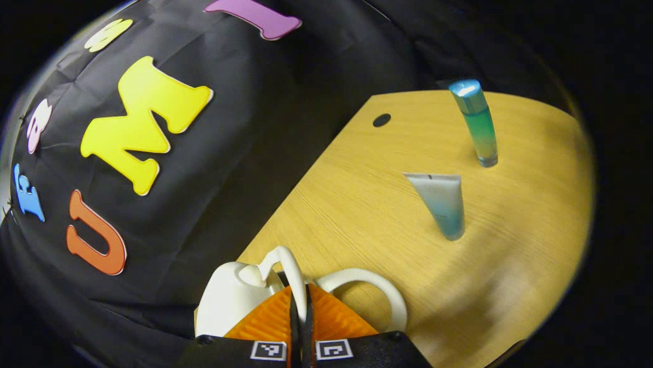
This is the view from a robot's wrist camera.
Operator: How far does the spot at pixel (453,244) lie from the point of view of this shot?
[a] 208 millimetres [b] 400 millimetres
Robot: [a]
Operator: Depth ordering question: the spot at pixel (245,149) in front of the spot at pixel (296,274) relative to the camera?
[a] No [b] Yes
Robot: [a]
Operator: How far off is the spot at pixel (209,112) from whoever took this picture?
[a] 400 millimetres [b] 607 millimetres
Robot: [a]
